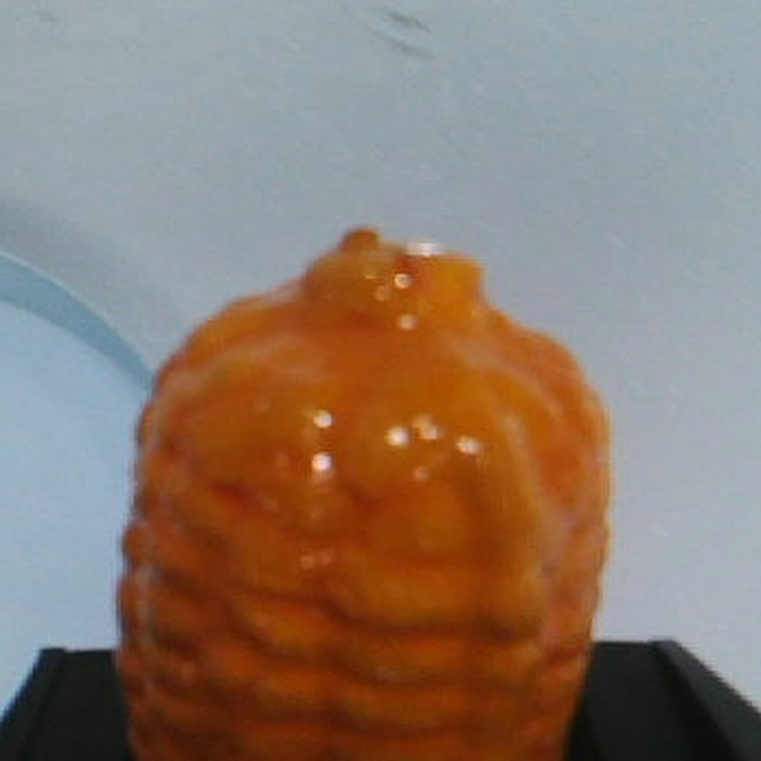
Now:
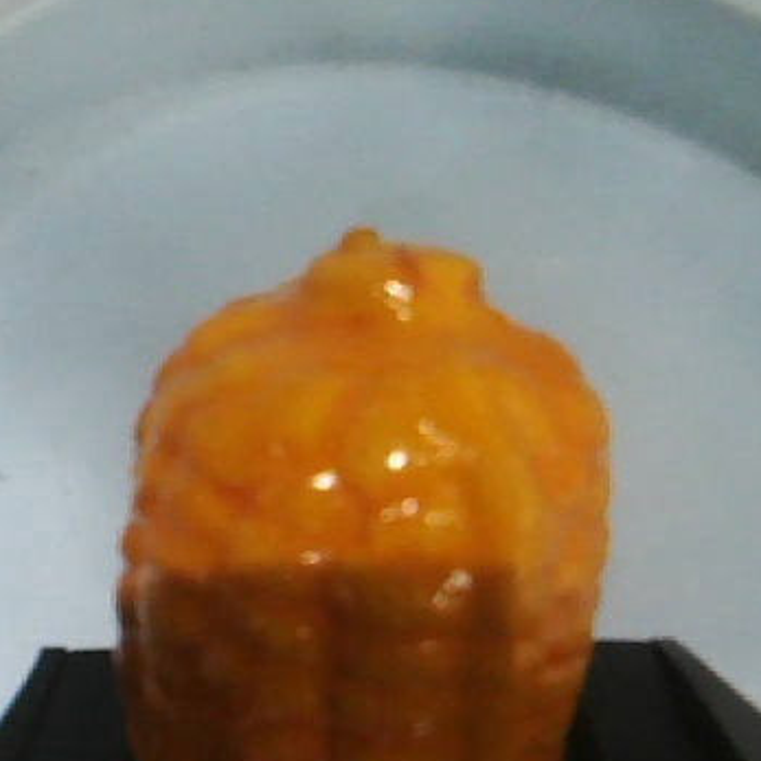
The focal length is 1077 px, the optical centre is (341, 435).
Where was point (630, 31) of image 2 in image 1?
out of view
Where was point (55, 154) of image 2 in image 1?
out of view
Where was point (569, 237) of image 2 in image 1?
out of view
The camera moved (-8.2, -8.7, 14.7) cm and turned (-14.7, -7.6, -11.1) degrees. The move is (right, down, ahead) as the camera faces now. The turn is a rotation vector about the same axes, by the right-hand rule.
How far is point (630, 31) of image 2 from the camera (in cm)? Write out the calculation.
Match in image 1: out of view, so can't triangulate
Estimated depth: about 11.9 cm
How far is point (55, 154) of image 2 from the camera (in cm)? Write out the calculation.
Match in image 1: out of view, so can't triangulate
Estimated depth: about 14.3 cm
